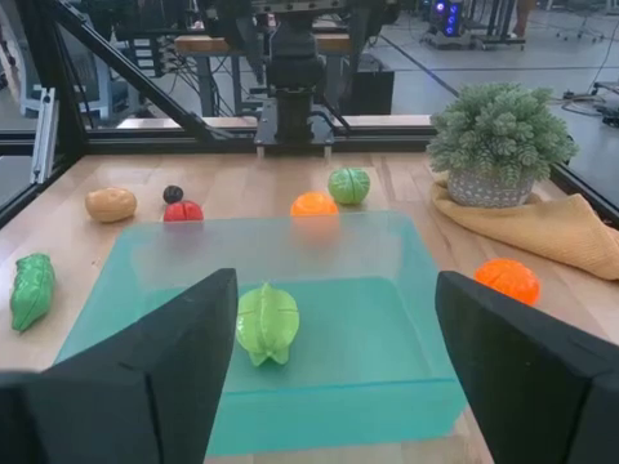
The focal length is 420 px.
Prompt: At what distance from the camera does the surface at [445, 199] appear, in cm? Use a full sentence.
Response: Seen from the camera, the surface at [445, 199] lies at a depth of 50.4 centimetres.

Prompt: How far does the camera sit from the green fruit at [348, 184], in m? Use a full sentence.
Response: The green fruit at [348, 184] has a depth from the camera of 0.510 metres.

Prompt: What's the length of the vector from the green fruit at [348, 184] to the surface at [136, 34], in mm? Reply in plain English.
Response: Straight-line distance, the green fruit at [348, 184] to the surface at [136, 34]: 1752 millimetres.

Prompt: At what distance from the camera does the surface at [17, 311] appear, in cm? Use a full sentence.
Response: The range from the camera to the surface at [17, 311] is 34.0 centimetres.

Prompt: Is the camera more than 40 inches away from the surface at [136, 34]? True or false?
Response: true

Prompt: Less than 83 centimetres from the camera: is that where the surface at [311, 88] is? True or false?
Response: true

